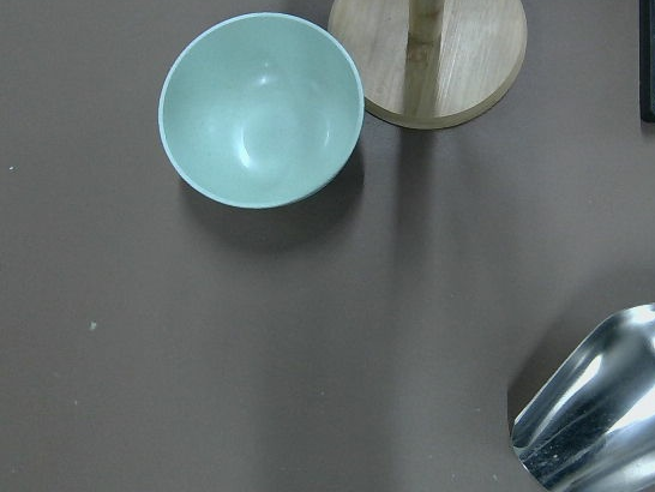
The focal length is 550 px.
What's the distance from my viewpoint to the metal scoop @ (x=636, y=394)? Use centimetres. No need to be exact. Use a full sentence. In this image, the depth of the metal scoop @ (x=636, y=394) is roughly 35 cm.
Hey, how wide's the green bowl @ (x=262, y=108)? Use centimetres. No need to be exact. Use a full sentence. The green bowl @ (x=262, y=108) is roughly 13 cm across.
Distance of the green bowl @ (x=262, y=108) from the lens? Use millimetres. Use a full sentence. From the lens, the green bowl @ (x=262, y=108) is about 411 mm away.
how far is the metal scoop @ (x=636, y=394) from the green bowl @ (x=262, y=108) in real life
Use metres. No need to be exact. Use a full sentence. As the crow flies, the green bowl @ (x=262, y=108) to the metal scoop @ (x=636, y=394) is 0.32 m.
